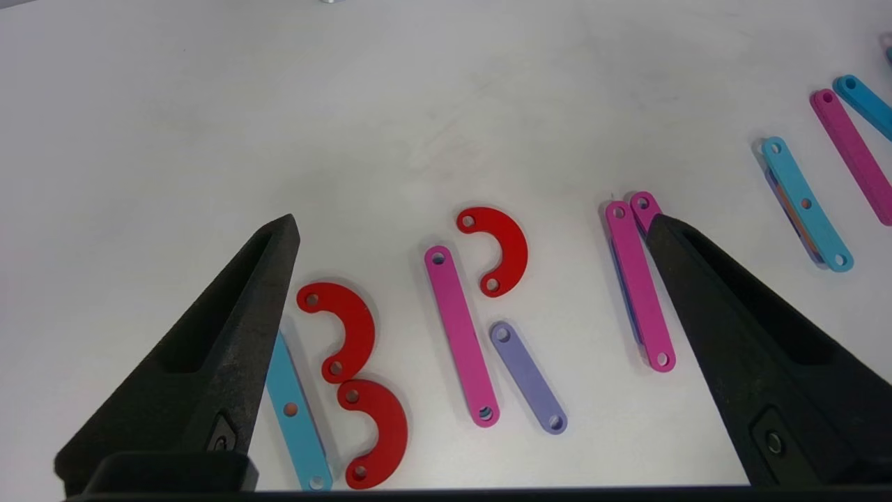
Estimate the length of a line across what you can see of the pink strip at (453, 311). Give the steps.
Physical span ~ 13.1 cm
Opposite edges: (434, 247), (489, 426)
Span in pixels = sqrt((489 - 434)**2 + (426 - 247)**2) = 187 px
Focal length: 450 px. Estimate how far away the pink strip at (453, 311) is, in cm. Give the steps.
Distance = focal length * physical span / span in pixels = 450 * 13.1 / 187 = 31.5 cm
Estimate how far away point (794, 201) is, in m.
0.356
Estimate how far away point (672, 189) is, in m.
0.359
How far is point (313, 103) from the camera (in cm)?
34.8
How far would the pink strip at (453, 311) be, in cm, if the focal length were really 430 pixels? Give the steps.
Distance = focal length * physical span / span in pixels = 430 * 13.1 / 187 = 30.1 cm
